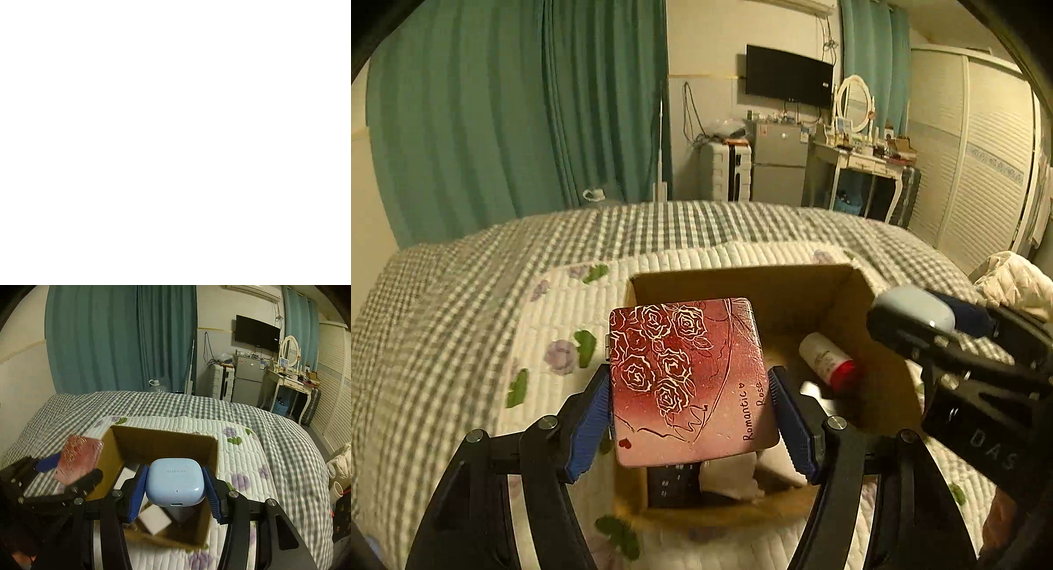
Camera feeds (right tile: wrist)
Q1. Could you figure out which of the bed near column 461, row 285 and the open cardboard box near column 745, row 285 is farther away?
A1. the bed

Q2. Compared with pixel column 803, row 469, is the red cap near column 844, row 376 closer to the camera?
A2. no

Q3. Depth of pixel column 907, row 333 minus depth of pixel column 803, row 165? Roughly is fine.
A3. -1.54 metres

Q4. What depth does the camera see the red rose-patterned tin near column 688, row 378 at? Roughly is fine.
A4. 0.11 metres

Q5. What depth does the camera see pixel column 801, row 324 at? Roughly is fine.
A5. 0.29 metres

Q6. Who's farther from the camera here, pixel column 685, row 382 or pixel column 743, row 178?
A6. pixel column 743, row 178

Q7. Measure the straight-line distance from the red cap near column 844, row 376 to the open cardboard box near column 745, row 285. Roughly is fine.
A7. 0.13 metres

